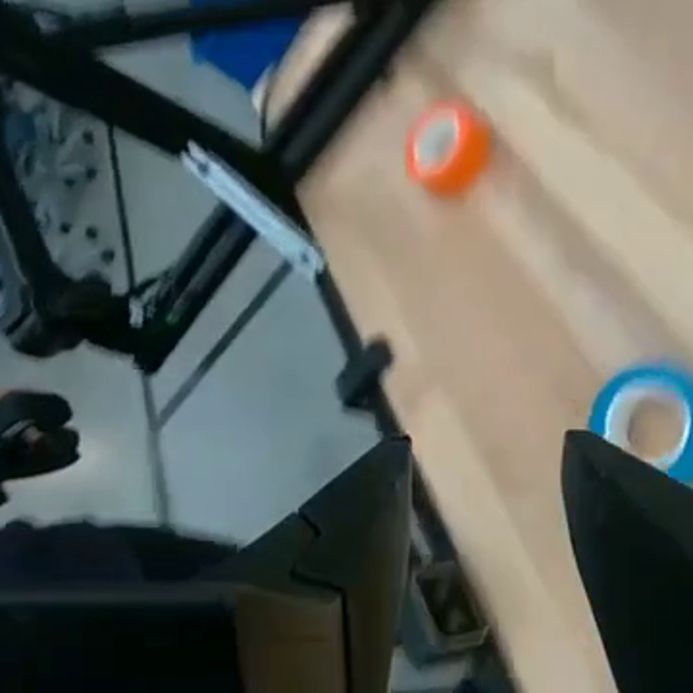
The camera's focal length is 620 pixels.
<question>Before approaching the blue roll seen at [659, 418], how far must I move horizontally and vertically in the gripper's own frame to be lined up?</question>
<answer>right: 10.5 cm and down: 8.3 cm</answer>
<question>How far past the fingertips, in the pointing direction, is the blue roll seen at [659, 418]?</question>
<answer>18.0 cm</answer>
